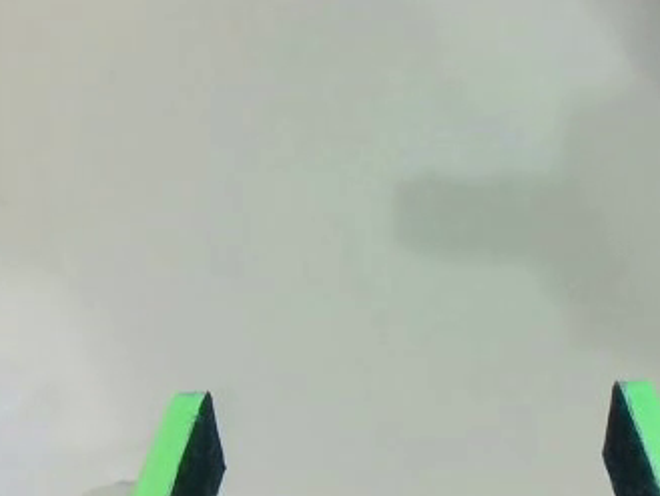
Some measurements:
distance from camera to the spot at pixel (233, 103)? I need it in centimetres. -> ~34.1 cm
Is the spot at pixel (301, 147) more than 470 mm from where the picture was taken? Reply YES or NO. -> NO
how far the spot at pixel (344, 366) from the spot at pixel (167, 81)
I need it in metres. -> ~0.164 m
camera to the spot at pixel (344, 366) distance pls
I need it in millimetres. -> ~354 mm
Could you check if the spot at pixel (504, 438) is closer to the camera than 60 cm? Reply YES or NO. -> YES
